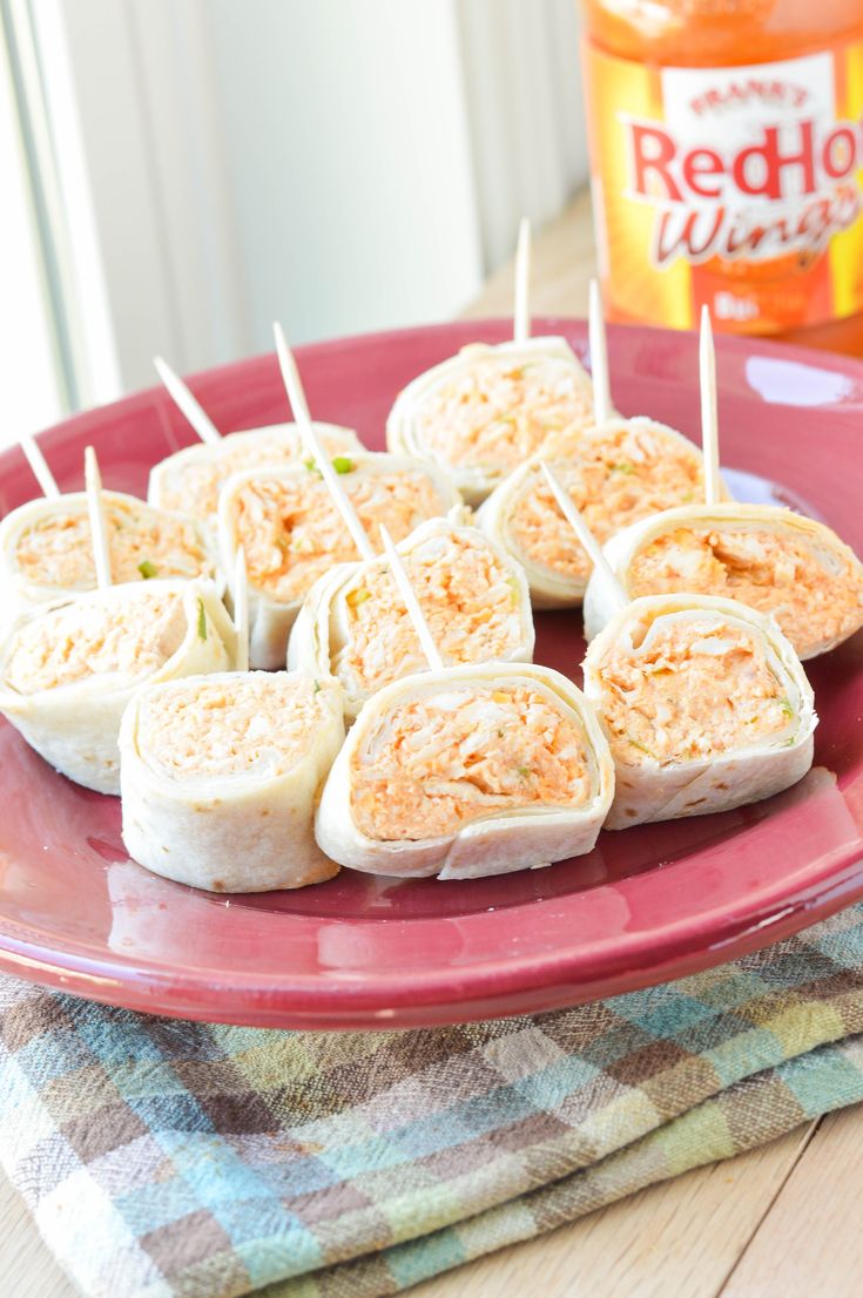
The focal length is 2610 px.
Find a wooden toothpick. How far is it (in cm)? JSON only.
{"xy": [317, 448], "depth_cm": 42.6}
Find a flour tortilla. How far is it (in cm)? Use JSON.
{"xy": [477, 835], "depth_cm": 36.4}
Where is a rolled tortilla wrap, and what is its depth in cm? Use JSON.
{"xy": [469, 775], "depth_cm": 37.0}
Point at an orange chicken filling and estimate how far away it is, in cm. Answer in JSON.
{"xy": [467, 761], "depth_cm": 37.2}
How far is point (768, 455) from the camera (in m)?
0.467
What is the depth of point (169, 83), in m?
0.572
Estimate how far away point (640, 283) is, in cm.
52.0
